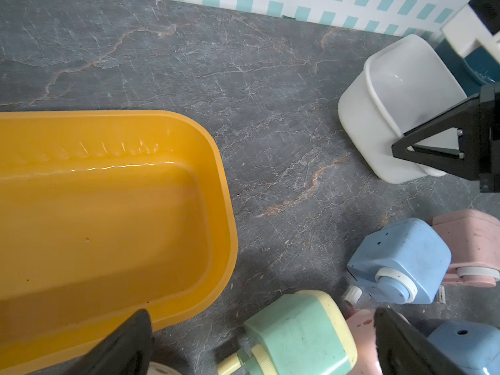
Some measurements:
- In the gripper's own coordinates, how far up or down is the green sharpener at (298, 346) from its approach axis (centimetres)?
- down by 6.8 cm
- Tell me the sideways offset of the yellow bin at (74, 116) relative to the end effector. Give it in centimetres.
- left by 14.9 cm
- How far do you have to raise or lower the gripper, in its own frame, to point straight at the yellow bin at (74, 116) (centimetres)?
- up by 6.0 cm
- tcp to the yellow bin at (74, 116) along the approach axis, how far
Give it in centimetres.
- 12.7 cm
